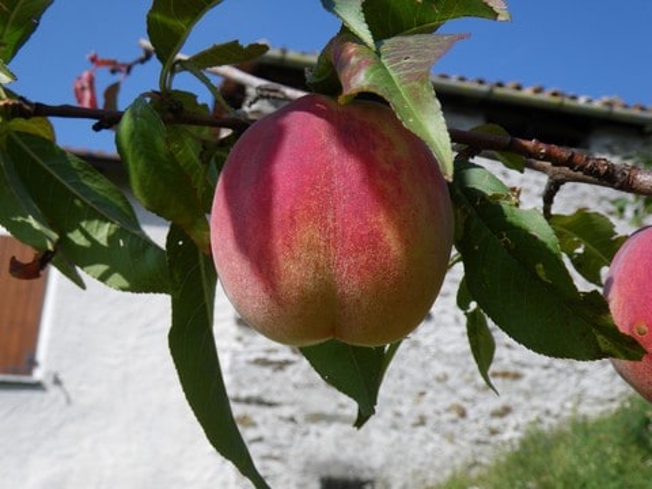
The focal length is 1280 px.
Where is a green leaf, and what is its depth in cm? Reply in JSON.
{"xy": [527, 276], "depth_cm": 40.6}
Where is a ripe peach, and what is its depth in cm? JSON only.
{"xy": [330, 226], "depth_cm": 37.2}
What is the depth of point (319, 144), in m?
0.379
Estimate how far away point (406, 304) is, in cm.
37.4
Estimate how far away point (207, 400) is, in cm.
44.6
